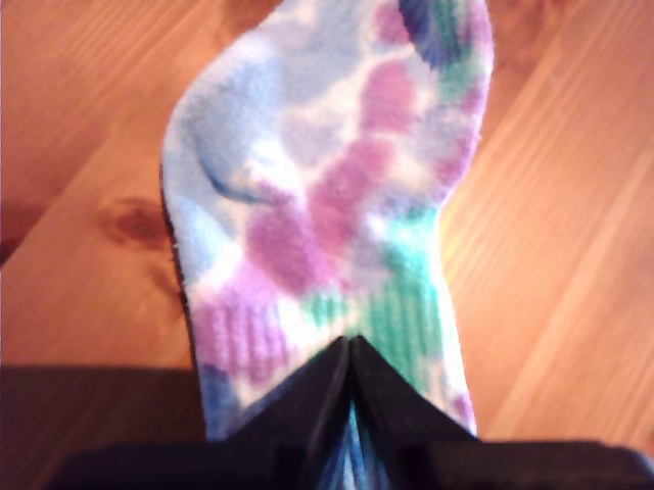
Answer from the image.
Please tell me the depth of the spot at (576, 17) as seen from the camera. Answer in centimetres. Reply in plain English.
The distance between the lens and the spot at (576, 17) is 14.8 centimetres.
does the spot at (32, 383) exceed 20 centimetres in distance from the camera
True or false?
false
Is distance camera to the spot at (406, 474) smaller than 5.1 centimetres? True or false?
false
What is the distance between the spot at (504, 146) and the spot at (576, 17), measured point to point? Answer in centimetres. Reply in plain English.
Straight-line distance, the spot at (504, 146) to the spot at (576, 17): 5.0 centimetres.
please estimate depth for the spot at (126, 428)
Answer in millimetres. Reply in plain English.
The camera sees the spot at (126, 428) at a depth of 120 millimetres.
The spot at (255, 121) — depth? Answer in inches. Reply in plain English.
The camera sees the spot at (255, 121) at a depth of 5.1 inches.
